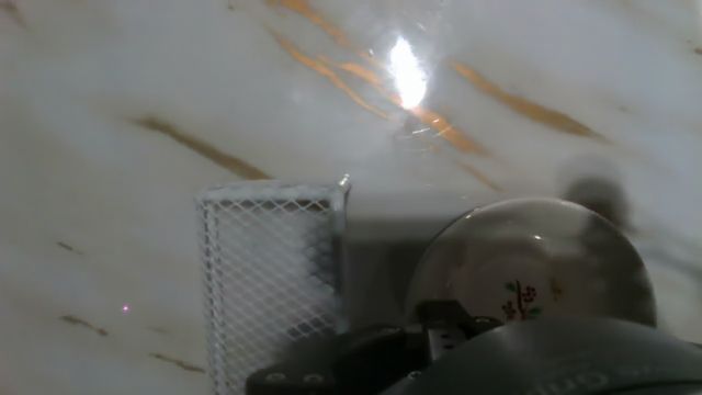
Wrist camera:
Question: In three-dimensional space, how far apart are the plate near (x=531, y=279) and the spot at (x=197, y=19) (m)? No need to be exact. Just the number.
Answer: 0.18

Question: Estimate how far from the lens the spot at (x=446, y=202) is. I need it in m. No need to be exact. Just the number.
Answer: 0.22

